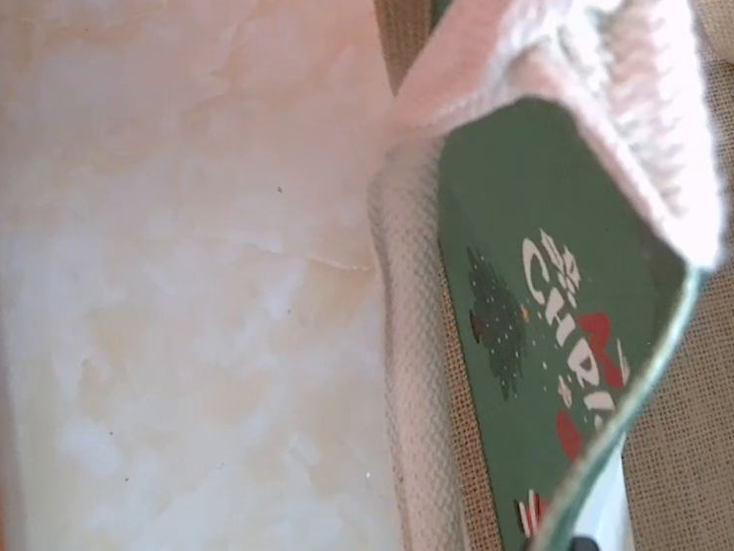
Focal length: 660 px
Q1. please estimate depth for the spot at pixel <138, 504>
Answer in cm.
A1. roughly 29.9 centimetres

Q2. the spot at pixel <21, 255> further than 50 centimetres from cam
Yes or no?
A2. no

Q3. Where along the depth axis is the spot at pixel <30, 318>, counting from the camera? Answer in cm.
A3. roughly 31.0 centimetres

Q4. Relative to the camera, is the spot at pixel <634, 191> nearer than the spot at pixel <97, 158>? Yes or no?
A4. yes

